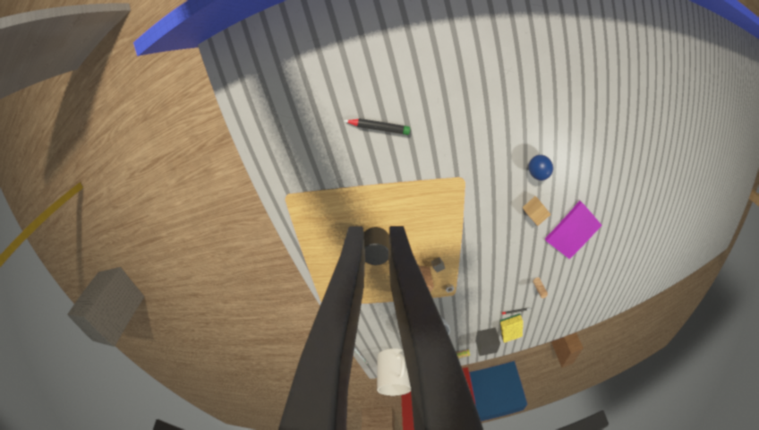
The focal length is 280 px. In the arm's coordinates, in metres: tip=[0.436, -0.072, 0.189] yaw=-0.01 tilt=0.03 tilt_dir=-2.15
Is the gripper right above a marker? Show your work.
Marker: pixel (379, 125)
Where the gripper would land: (377, 114)
Gap right in the picture ≈ 0.002 m
Gap up in the picture ≈ -0.013 m
Picture right, in the arm's axes = (cos(yaw), sin(yaw)) = (cos(-0.01), sin(-0.01)) = (1.000, -0.010)
Picture up, in the arm's axes = (-sin(yaw), cos(yaw)) = (0.010, 1.000)
Move = gap right · picture right + gap up · picture up = 0.002 · (1.000, -0.010) + (-0.013) · (0.010, 1.000) = (0.002, -0.013) m
Target = tip + move = (0.436, -0.072) + (0.002, -0.013) = (0.438, -0.085) m
Length of the move = √(0.002² + (-0.013)²) = 0.013 m
Lined up (within 0.02 m)? 0.013 < 0.02, so yes
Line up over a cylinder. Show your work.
Cylinder: pixel (376, 245)
Where the gripper would land: (377, 114)
Gap right in the picture ≈ -0.005 m
Gap up in the picture ≈ -0.193 m
Picture right, in the arm's axes = (cos(yaw), sin(yaw)) = (cos(-0.01), sin(-0.01)) = (1.000, -0.010)
Picture up, in the arm's axes = (-sin(yaw), cos(yaw)) = (0.010, 1.000)
Move = gap right · picture right + gap up · picture up = -0.005 · (1.000, -0.010) + (-0.193) · (0.010, 1.000) = (-0.007, -0.193) m
Target = tip + move = (0.436, -0.072) + (-0.007, -0.193) = (0.429, -0.265) m
Length of the move = √((-0.007)² + (-0.193)²) = 0.193 m
Lined up before moving (within 0.02 m)? 0.193 ≥ 0.02, so no
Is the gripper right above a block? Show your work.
Block: pixel (536, 210)
Where the gripper would land: (377, 114)
Gap right in the picture ≈ 0.268 m
Gap up in the picture ≈ -0.141 m
Picture right, in the arm's axes = (cos(yaw), sin(yaw)) = (cos(-0.01), sin(-0.01)) = (1.000, -0.010)
Picture up, in the arm's axes = (-sin(yaw), cos(yaw)) = (0.010, 1.000)
Move = gap right · picture right + gap up · picture up = 0.268 · (1.000, -0.010) + (-0.141) · (0.010, 1.000) = (0.267, -0.144) m
Target = tip + move = (0.436, -0.072) + (0.267, -0.144) = (0.703, -0.216) m
Length of the move = √(0.267² + (-0.144)²) = 0.303 m
Lined up (within 0.02 m)? 0.303 ≥ 0.02, so no
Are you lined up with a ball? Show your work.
Ball: pixel (541, 167)
Where the gripper would land: (377, 114)
Gap right in the picture ≈ 0.249 m
Gap up in the picture ≈ -0.060 m
Picture right, in the arm's axes = (cos(yaw), sin(yaw)) = (cos(-0.01), sin(-0.01)) = (1.000, -0.010)
Picture up, in the arm's axes = (-sin(yaw), cos(yaw)) = (0.010, 1.000)
Move = gap right · picture right + gap up · picture up = 0.249 · (1.000, -0.010) + (-0.060) · (0.010, 1.000) = (0.248, -0.062) m
Target = tip + move = (0.436, -0.072) + (0.248, -0.062) = (0.684, -0.134) m
Length of the move = √(0.248² + (-0.062)²) = 0.256 m
Lined up (within 0.02 m)? 0.256 ≥ 0.02, so no
